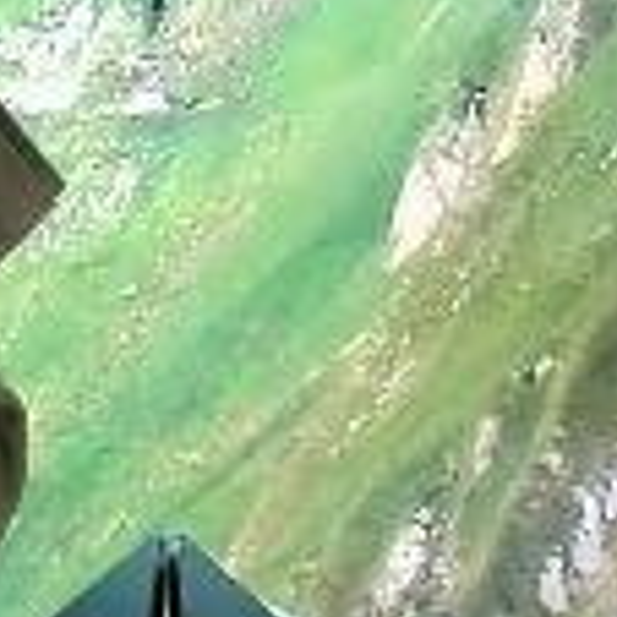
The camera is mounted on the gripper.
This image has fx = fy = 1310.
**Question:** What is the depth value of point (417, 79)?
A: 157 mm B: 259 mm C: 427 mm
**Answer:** C

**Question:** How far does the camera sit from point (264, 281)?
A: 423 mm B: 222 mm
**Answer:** A

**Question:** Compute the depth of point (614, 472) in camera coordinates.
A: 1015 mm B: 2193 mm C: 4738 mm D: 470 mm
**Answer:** D

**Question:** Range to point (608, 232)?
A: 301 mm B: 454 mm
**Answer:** B

